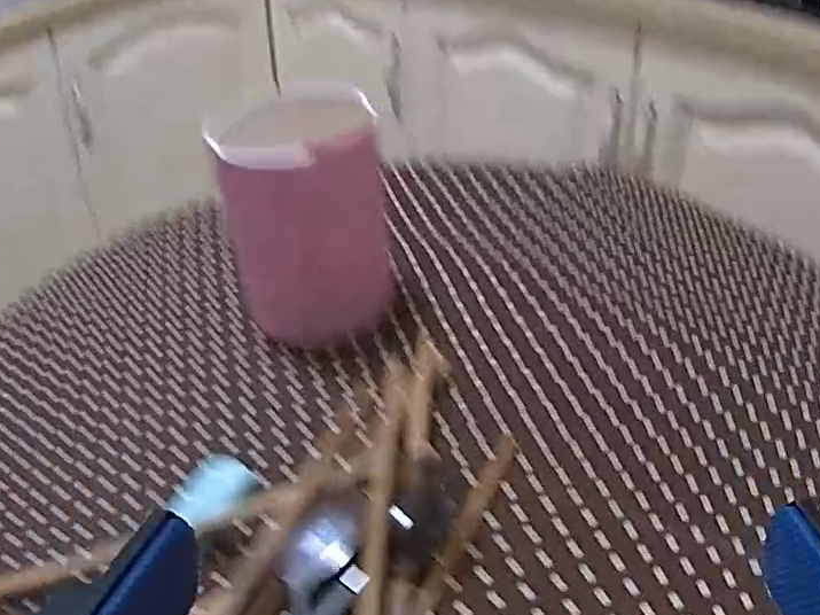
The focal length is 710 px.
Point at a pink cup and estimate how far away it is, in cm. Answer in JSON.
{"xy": [302, 161], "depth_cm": 29.2}
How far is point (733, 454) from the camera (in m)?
0.29
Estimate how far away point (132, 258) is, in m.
0.43
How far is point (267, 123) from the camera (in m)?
0.35
